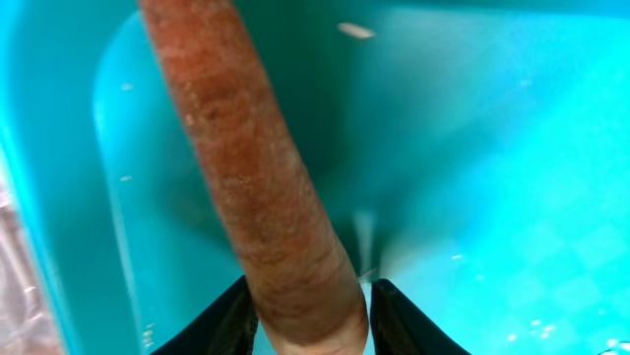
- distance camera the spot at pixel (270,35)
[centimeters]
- Close to 7.5 cm.
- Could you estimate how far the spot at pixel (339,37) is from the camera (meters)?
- Maybe 0.076 m.
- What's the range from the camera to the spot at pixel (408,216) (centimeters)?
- That's 9.3 cm.
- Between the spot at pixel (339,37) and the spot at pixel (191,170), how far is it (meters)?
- Around 0.053 m, point to point.
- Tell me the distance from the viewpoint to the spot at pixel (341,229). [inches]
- Around 3.8 in.
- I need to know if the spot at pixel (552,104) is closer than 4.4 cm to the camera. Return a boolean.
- False
